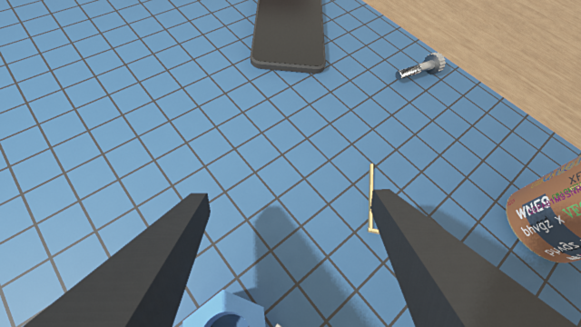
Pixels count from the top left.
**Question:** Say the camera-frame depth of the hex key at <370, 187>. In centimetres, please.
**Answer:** The hex key at <370, 187> sits about 20.5 centimetres away.

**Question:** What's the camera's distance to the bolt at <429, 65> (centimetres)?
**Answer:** The bolt at <429, 65> sits about 26.6 centimetres away.

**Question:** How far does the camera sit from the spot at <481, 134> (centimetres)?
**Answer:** Looks like 24.5 centimetres.

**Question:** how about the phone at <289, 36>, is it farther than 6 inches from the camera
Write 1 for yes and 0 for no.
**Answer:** 1

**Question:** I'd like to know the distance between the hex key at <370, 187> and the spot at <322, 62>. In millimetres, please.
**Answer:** I'd say 124 millimetres.

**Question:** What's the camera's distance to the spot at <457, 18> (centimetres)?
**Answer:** About 171.4 centimetres.

